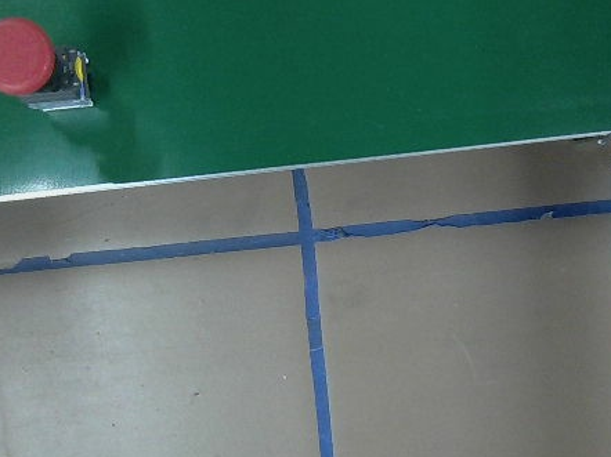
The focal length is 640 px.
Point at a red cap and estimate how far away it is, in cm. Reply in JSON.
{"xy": [14, 50], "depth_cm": 33.0}
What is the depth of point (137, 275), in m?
0.47
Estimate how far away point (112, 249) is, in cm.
47.3
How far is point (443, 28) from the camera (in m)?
0.39
